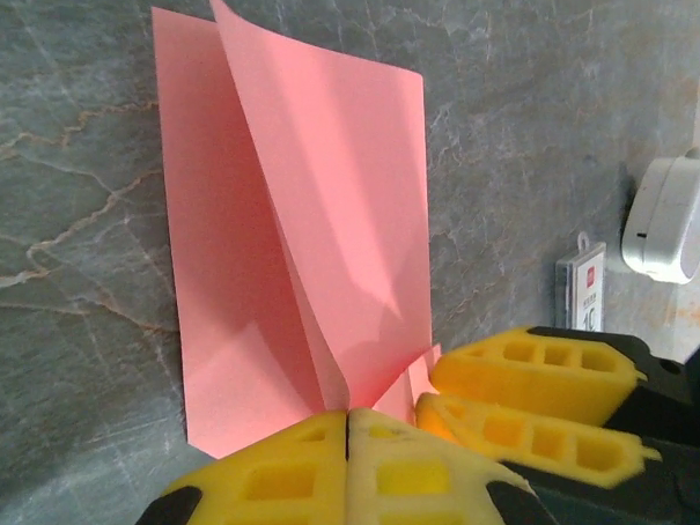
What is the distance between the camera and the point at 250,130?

11.4 cm

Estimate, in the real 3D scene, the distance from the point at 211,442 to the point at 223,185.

6.5 cm

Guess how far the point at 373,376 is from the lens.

15.7 cm

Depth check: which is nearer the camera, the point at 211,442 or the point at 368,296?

the point at 211,442

